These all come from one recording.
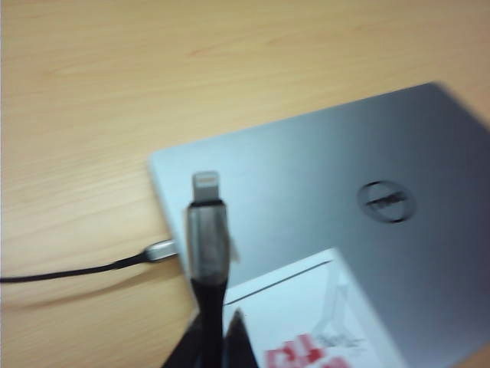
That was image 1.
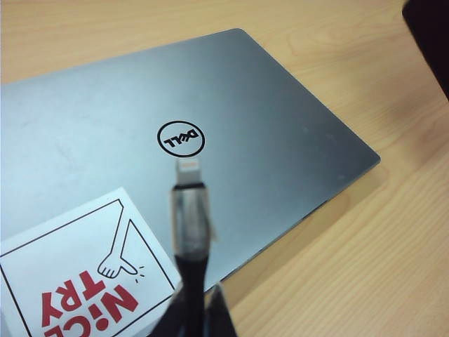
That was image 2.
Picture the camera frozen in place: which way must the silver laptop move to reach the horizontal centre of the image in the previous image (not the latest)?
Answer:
left
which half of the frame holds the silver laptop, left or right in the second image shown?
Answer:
left
